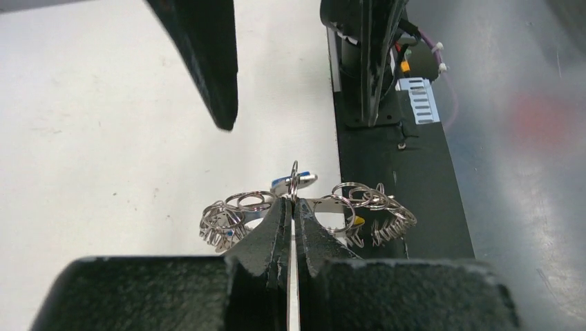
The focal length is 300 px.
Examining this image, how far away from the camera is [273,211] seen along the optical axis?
120mm

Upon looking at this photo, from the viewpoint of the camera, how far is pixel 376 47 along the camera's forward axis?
4.91 inches

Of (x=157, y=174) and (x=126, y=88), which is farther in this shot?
(x=126, y=88)

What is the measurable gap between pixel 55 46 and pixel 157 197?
0.38 metres

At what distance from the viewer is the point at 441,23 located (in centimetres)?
43.2

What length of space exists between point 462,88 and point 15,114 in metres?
0.66

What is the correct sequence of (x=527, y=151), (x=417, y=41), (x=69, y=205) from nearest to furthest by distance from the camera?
(x=417, y=41) → (x=527, y=151) → (x=69, y=205)

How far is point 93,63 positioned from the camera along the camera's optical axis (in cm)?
48.5

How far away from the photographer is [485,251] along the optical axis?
307mm

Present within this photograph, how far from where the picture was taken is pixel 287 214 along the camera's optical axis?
0.390 ft

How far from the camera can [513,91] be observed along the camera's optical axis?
374mm

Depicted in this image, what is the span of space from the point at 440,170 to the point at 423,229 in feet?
0.24

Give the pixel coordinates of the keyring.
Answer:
(249, 201)

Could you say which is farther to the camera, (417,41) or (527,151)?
(527,151)

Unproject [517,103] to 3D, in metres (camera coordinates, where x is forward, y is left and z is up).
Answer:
(0.367, -0.274, 0.081)

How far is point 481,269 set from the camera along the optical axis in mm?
34

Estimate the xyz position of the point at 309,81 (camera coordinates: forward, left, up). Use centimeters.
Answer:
(41.7, -1.7, 12.2)

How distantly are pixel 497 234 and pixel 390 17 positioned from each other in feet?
0.95
